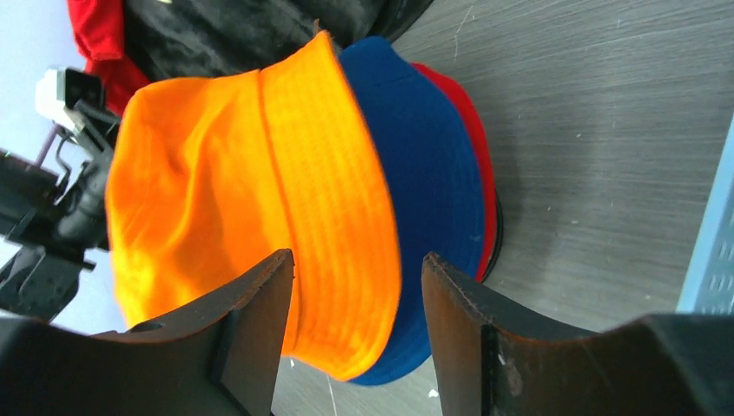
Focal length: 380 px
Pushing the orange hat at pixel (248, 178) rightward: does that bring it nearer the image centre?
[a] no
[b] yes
[b]
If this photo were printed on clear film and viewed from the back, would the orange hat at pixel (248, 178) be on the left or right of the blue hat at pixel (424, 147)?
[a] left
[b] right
[b]
